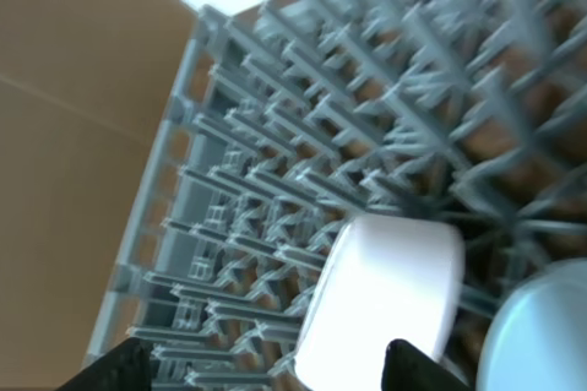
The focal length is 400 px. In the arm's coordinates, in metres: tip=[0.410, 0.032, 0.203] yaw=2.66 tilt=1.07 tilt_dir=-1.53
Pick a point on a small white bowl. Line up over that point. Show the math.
Small white bowl: pixel (386, 292)
Going straight down, the gripper lands at: (487, 381)
Offset right in the picture ≈ -0.009 m
Offset up in the picture ≈ 0.036 m
Picture right, in the arm's axes = (cos(yaw), sin(yaw)) = (cos(2.66), sin(2.66)) = (-0.886, 0.463)
Picture up, in the arm's axes = (-sin(yaw), cos(yaw)) = (-0.463, -0.886)
Move = offset right × picture right + offset up × picture up = -0.009 × (-0.886, 0.463) + 0.036 × (-0.463, -0.886) = (-0.009, -0.036) m
Target = tip + move = (0.410, 0.032) + (-0.009, -0.036) = (0.401, -0.004) m
Length of the move = √((-0.009)² + (-0.036)²) = 0.037 m
Lined up already (within 0.02 m)? 0.037 ≥ 0.02, so no
